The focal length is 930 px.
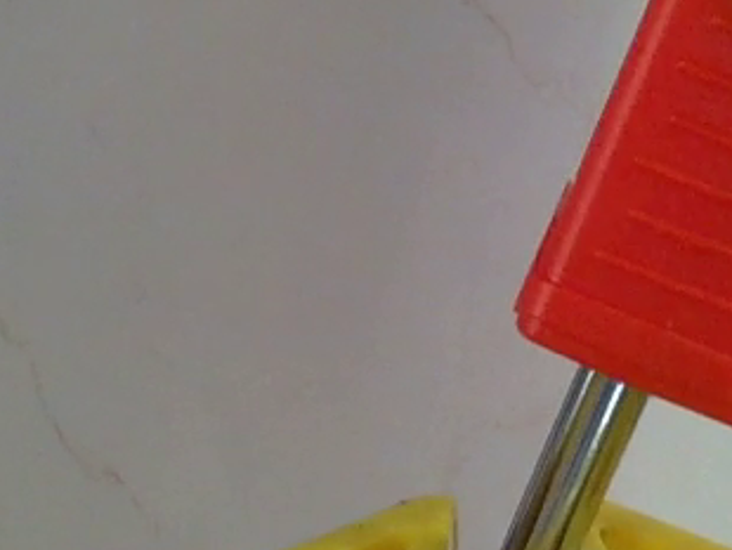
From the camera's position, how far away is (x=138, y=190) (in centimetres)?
26.3

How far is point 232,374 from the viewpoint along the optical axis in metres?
0.258

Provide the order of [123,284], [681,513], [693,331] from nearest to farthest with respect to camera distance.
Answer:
1. [693,331]
2. [681,513]
3. [123,284]

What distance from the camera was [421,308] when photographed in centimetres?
23.8

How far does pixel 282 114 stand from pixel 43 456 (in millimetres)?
121

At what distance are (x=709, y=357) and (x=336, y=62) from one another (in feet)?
0.626

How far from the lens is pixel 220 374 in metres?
0.259

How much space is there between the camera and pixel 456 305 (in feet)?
0.769

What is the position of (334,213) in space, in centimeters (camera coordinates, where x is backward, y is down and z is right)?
(-24.4, -1.6, -0.8)

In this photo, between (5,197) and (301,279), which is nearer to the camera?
(301,279)

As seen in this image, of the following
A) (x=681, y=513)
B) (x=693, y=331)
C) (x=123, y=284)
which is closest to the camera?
(x=693, y=331)

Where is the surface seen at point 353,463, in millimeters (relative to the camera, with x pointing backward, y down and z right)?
(-248, 49, -3)

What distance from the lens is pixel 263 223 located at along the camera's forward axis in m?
0.251

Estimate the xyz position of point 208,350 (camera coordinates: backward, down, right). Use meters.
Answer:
(-0.260, 0.020, -0.041)

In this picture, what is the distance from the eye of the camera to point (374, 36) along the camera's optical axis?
0.236 m

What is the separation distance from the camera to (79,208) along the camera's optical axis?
27.0 cm

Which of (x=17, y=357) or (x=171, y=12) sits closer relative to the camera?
(x=171, y=12)

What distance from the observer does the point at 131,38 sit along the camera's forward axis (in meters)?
0.260

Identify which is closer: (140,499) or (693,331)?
(693,331)

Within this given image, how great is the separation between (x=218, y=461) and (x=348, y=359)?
1.86 inches

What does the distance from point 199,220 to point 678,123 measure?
0.684 ft

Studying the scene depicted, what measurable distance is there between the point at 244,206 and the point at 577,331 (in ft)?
0.638
